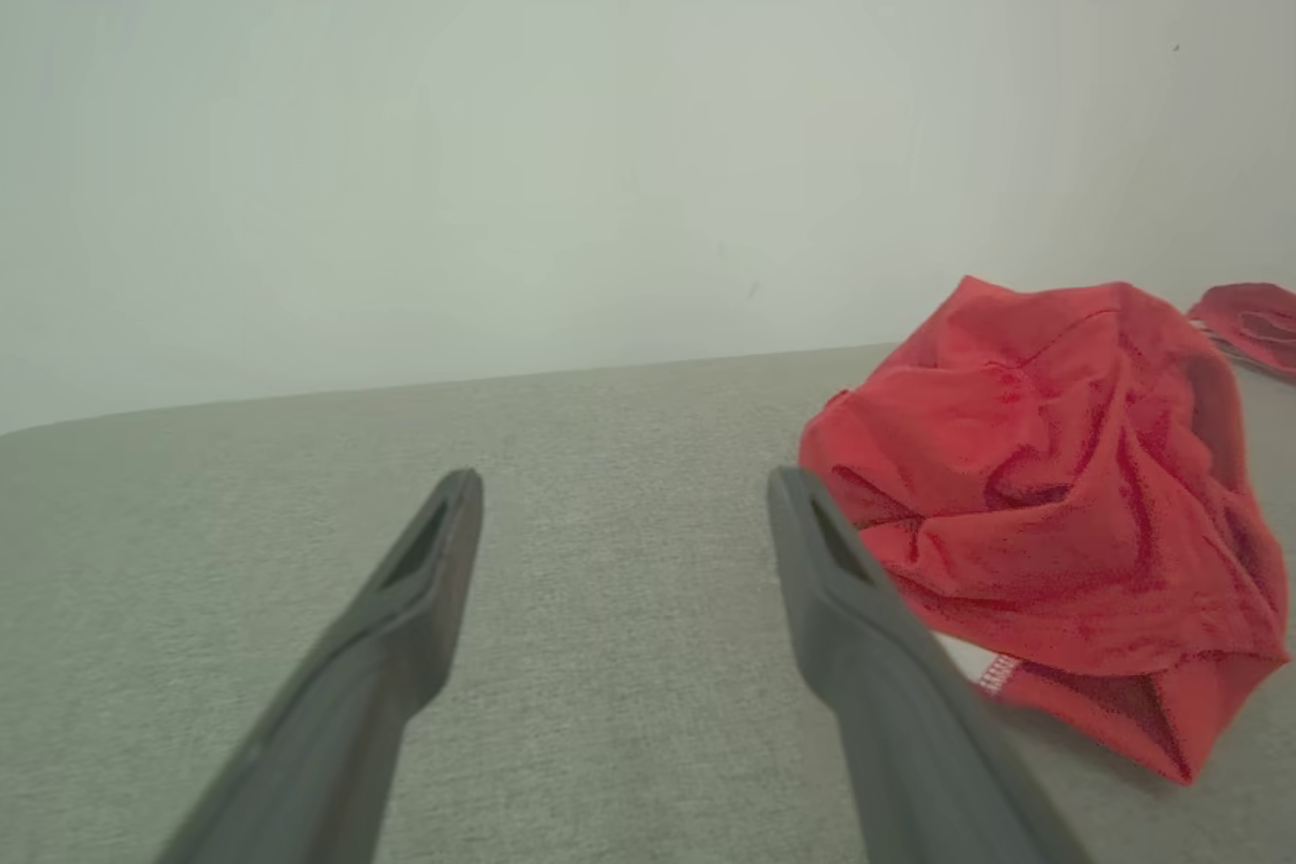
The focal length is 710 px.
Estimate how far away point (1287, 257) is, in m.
0.720
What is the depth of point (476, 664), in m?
0.243
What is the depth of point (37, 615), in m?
0.270
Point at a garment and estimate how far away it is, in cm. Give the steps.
Position in the image: (1030, 463)
Edges: (922, 325), (1250, 690)
Size in the image = √((1250 − 922)² + (690 − 325)²) = 491 px
Real size ≈ 15.7 cm
Distance from the camera = focal length × real size / size in the image = 710 × 15.7 / 491 = 22.7 cm
